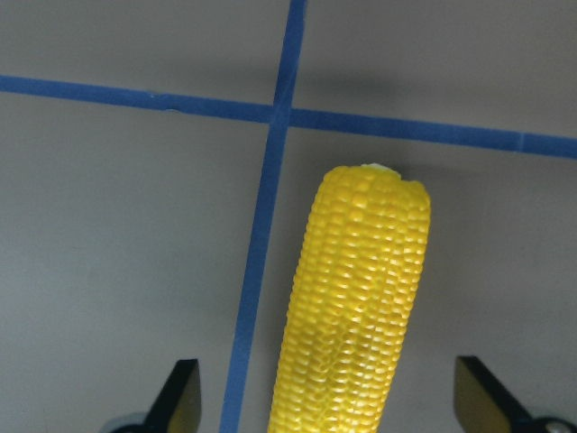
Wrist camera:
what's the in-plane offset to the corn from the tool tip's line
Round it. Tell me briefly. About 1 centimeter to the right and 4 centimeters up.
